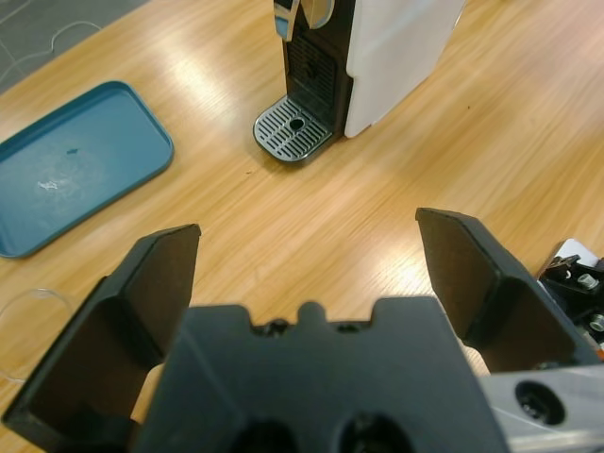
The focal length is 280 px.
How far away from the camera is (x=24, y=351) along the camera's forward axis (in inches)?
11.39

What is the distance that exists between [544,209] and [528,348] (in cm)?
37.2

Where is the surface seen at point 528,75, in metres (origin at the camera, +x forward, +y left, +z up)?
(0.411, -0.330, 0.254)

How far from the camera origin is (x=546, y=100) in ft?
1.302

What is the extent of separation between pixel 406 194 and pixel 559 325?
1.009ft

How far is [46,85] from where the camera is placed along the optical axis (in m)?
0.395

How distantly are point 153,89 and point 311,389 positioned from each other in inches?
18.90

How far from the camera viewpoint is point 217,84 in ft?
1.306

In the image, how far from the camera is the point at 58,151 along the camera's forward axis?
360mm

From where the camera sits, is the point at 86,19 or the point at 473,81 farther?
the point at 86,19

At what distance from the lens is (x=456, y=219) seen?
0.094 metres

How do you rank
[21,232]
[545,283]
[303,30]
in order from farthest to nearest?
[21,232], [545,283], [303,30]

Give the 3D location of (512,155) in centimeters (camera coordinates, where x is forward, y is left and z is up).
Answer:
(36.8, -27.0, 11.8)

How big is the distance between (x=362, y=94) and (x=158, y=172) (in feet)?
0.854

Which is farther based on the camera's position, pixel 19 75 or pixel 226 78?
pixel 19 75

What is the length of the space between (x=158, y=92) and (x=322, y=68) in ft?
0.835

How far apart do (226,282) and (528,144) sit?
430 mm

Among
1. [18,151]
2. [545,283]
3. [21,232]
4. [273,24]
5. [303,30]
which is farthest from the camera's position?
[273,24]

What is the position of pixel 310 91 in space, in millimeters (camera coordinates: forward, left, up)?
(321, -3, 176)

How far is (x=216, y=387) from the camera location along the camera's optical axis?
0.045 metres

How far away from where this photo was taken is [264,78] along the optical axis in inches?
15.83

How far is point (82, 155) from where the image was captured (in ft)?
1.177

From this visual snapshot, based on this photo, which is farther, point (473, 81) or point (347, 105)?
point (473, 81)
